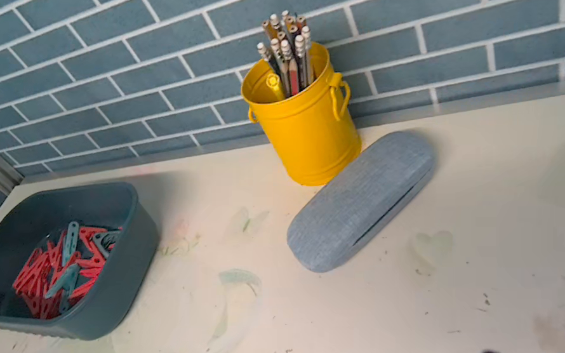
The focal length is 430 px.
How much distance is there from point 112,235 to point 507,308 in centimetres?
42.4

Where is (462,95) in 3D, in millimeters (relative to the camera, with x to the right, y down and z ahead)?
(207, -89, 503)

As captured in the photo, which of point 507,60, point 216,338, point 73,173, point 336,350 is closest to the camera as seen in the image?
point 336,350

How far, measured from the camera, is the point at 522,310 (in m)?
0.335

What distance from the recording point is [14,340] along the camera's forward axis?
0.528 metres

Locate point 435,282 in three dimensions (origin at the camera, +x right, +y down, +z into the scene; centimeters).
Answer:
(12.5, 7.9, 37.2)

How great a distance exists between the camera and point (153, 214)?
0.571 metres

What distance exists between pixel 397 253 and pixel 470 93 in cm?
21.4

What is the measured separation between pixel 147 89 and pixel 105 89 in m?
0.069

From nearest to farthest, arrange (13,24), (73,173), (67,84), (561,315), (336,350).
(561,315)
(336,350)
(13,24)
(67,84)
(73,173)

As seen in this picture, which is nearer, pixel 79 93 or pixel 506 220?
pixel 506 220

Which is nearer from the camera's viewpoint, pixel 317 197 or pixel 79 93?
pixel 317 197

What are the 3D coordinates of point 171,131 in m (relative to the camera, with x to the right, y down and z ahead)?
(-0.170, -0.065, 0.639)

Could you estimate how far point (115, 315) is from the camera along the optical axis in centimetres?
47.2

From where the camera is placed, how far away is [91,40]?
1.757 feet

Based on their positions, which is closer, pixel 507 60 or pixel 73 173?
pixel 507 60

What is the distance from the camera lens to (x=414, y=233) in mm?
406

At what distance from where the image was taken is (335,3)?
44.2 cm

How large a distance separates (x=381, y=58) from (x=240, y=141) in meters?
0.224

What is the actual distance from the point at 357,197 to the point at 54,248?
40.2 cm

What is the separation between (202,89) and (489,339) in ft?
1.345

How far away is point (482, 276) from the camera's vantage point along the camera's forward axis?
14.21 inches

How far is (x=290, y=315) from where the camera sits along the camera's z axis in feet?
1.329
